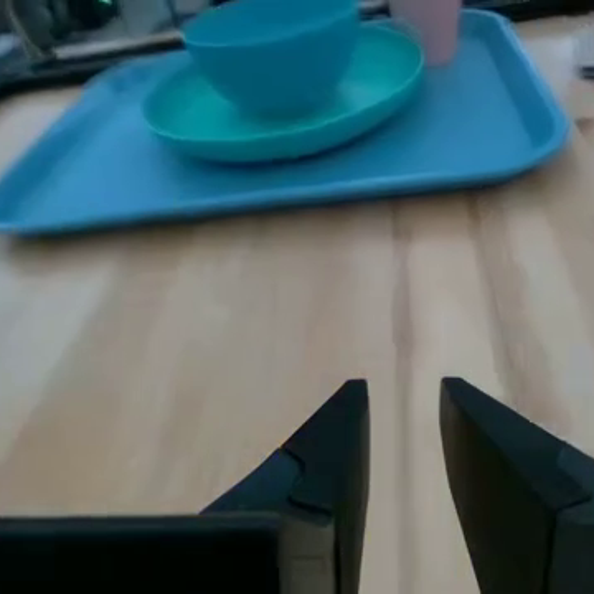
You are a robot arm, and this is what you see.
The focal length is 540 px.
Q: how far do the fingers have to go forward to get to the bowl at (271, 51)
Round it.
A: Estimated 33 cm.
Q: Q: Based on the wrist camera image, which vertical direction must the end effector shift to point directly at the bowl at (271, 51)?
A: The gripper should go up.
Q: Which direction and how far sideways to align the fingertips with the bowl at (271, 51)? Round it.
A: Best guess: 7 cm to the left.
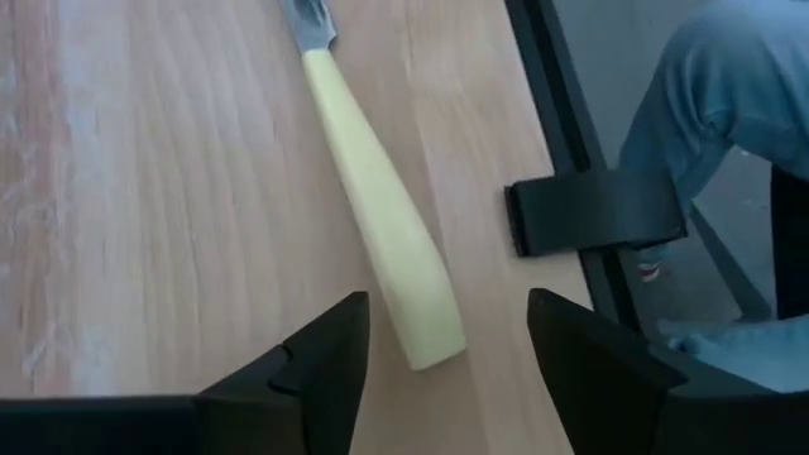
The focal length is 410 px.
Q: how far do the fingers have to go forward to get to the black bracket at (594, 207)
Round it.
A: Estimated 3 cm.
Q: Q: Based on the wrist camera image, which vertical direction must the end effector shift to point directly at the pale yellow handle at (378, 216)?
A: The gripper should go up.
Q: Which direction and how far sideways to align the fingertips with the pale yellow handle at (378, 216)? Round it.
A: Best guess: 2 cm to the left.
